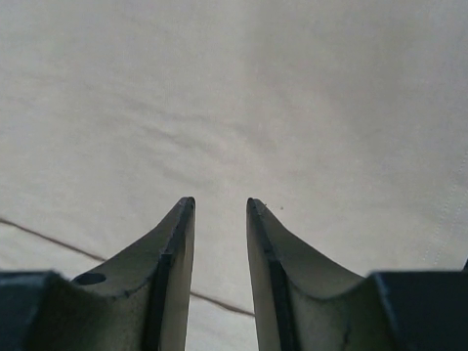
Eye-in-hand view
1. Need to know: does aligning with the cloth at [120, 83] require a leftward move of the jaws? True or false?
true
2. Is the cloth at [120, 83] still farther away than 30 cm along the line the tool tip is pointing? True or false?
false
